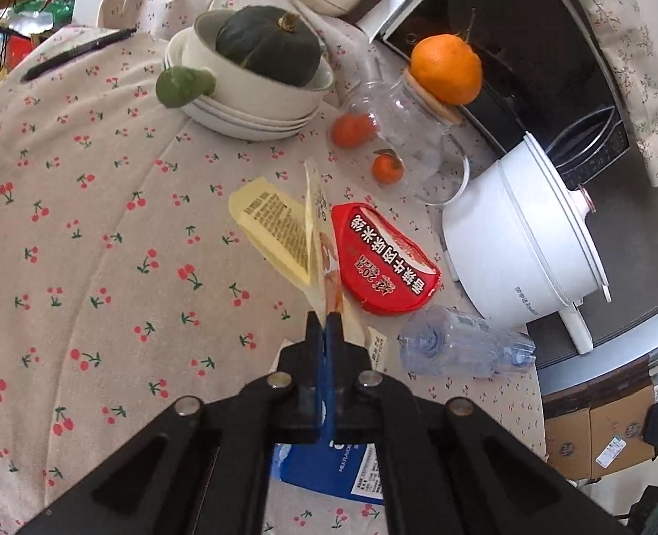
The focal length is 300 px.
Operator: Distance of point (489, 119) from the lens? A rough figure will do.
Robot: About 35 cm.
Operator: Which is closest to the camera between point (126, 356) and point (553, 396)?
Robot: Point (126, 356).
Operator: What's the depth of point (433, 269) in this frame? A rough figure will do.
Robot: About 28 cm.
